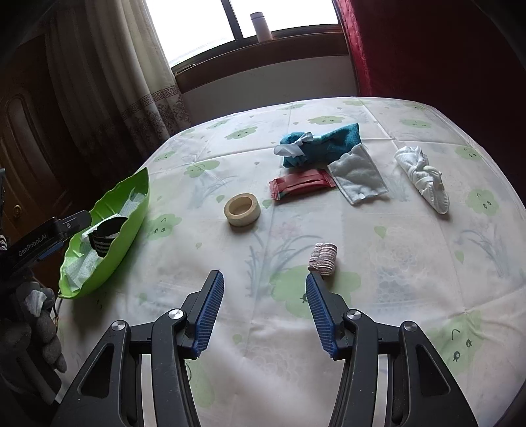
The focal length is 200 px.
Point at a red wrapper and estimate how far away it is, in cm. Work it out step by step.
Location: (302, 188)
Endpoints: (271, 190), (330, 175)
Size in pixels = sqrt((330 - 271)**2 + (190 - 175)**2) = 61 px
Actual size ~ 6.8 cm
Distance = focal length * actual size / size in pixels = 200 * 6.8 / 61 = 22.3 cm
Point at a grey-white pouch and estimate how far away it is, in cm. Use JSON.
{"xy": [357, 176], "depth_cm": 18.9}
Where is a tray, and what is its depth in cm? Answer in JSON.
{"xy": [108, 250], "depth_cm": 17.0}
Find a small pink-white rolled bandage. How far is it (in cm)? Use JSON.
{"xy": [324, 258], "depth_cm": 13.9}
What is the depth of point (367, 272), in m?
0.136
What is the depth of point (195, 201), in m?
0.256
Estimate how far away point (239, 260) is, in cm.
17.6
